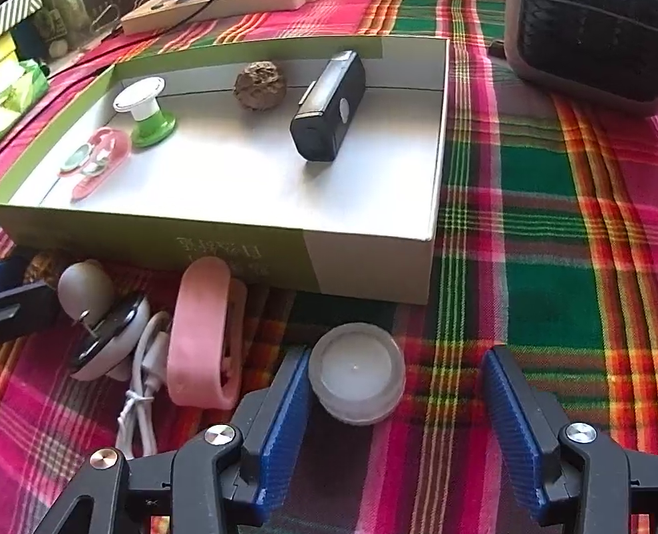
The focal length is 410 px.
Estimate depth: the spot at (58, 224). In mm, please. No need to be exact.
157

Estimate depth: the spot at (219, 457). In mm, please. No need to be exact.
73

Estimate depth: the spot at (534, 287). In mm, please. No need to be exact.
134

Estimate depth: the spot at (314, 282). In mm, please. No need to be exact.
140

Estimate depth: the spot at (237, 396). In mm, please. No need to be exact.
124

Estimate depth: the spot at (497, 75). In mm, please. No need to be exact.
225

